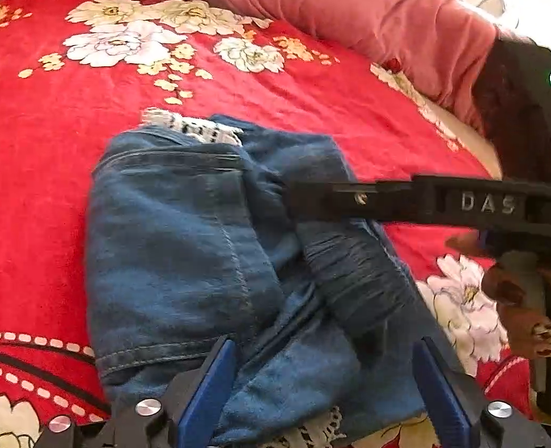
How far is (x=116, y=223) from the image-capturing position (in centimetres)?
13.1

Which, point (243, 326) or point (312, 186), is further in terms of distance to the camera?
point (312, 186)

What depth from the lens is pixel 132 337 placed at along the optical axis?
0.10 metres

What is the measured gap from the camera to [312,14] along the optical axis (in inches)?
21.49

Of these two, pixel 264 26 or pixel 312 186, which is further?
pixel 264 26

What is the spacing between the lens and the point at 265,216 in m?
0.15

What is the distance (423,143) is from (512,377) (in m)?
0.33

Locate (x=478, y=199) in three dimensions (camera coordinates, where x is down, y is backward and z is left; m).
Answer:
(-0.010, -0.093, -0.067)

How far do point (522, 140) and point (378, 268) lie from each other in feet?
0.32

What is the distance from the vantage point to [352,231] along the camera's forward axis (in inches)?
5.57

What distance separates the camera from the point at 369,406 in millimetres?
126

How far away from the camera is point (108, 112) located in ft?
0.77

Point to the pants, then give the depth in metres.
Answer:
[223, 266], 0.126 metres

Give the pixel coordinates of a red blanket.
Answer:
(6, 192)

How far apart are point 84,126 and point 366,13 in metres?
0.59

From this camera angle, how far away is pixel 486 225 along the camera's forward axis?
9.2 centimetres

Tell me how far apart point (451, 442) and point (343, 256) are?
87mm

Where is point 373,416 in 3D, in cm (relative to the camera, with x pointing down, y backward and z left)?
(8.6, -12.3, -4.2)

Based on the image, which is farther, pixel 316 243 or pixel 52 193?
pixel 52 193
